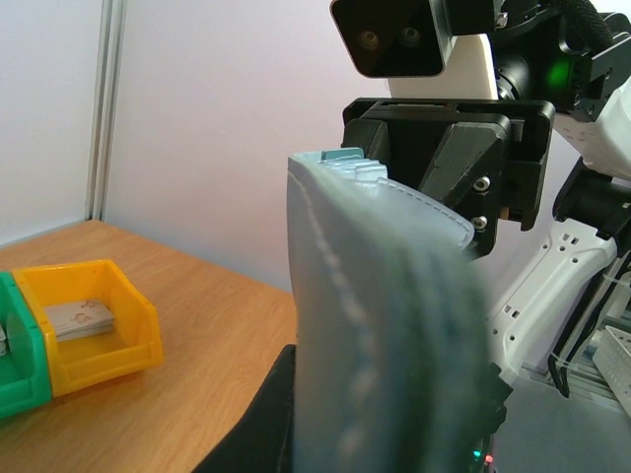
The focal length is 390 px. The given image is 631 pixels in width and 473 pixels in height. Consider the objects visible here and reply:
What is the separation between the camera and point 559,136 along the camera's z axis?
0.62 meters

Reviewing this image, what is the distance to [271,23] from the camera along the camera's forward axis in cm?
67.7

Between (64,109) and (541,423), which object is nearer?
(541,423)

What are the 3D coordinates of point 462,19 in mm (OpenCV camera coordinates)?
(59, -85, 151)

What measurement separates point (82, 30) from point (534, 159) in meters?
0.80

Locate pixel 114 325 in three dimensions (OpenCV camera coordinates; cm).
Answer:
(-27.7, 12.9, 53.7)

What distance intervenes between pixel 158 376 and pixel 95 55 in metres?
0.62

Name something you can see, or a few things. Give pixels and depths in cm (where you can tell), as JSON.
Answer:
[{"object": "holder", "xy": [375, 297]}, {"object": "orange bin", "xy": [109, 336], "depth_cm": 52.6}]

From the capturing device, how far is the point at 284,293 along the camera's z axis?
0.77 m

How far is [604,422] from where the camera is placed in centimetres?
64.6

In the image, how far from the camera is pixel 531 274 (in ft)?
1.41

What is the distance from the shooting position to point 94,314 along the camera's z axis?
528mm

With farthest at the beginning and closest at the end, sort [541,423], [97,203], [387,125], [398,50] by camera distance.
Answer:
[97,203] → [541,423] → [387,125] → [398,50]

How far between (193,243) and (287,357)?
0.78 m

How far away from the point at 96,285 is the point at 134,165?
1.151 feet

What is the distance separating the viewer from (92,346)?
0.50 meters

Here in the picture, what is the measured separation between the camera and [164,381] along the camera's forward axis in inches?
18.88

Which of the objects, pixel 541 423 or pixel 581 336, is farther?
pixel 581 336
